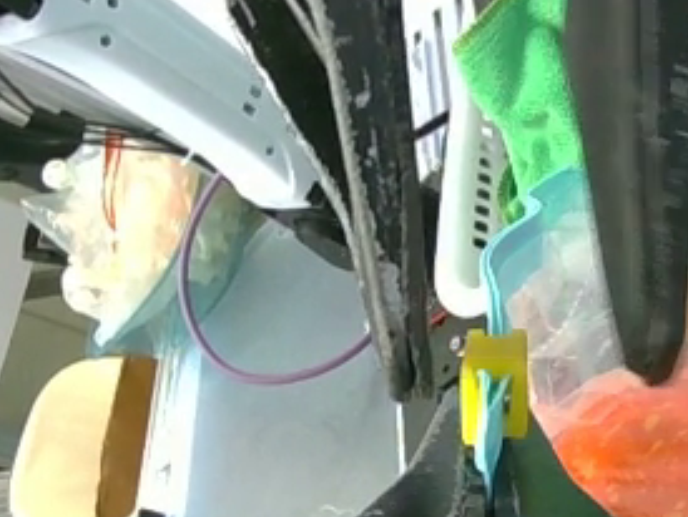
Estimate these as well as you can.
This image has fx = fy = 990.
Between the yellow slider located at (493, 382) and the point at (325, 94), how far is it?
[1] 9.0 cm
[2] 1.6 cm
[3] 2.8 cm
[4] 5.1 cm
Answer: 4
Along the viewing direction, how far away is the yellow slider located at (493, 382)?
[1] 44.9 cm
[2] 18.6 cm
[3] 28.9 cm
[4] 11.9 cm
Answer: 4
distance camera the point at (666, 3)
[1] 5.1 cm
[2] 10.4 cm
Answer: 2
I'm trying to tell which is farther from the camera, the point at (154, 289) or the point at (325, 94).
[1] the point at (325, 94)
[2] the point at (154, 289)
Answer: 2
